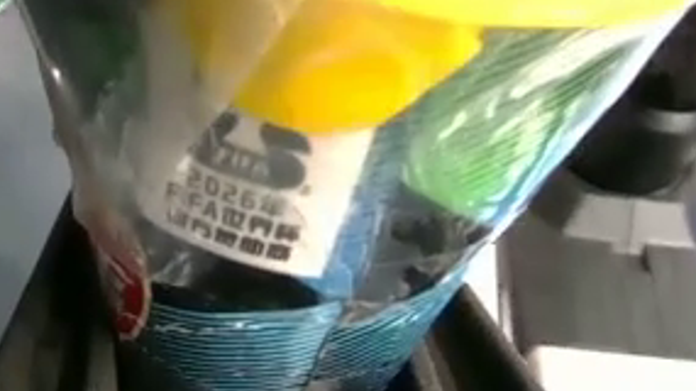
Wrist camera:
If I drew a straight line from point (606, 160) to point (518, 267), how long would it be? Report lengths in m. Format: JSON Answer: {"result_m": 0.088}
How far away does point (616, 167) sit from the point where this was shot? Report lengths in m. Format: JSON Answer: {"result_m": 0.546}
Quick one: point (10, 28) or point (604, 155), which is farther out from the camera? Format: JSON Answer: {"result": "point (604, 155)"}
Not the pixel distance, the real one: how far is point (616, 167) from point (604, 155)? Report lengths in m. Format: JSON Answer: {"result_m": 0.011}
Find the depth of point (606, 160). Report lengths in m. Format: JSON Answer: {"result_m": 0.544}
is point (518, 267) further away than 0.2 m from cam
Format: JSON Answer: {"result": true}
